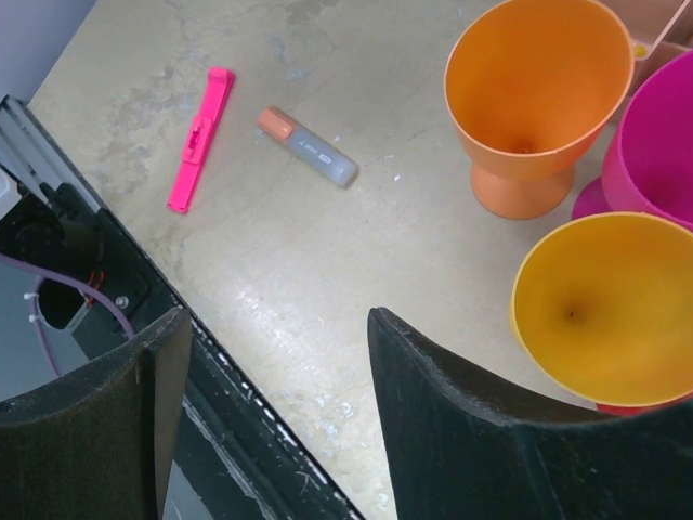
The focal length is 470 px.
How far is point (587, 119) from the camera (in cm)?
26.7
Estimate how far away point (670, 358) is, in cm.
20.3
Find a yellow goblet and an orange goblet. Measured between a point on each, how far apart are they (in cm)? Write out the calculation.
Yellow goblet: pixel (623, 314), depth ≈ 24.8 cm
Orange goblet: pixel (536, 76), depth ≈ 27.2 cm
Difference in the image plane ≈ 14.1 cm
Depth difference = 27.2 - 24.8 = 2.4 cm
Total distance = √(difference in the image plane² + depth difference²) = √(14.1² + 2.4²) = 14.3 cm
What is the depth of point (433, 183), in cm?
40.3
